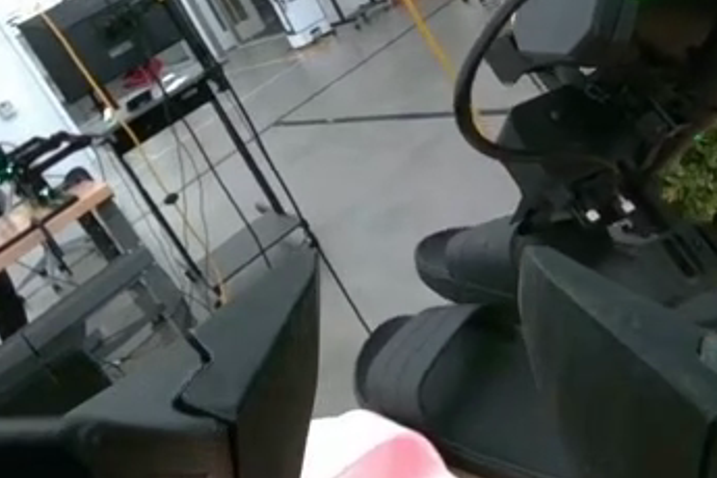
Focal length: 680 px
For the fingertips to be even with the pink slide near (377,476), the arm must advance 0.19 m.
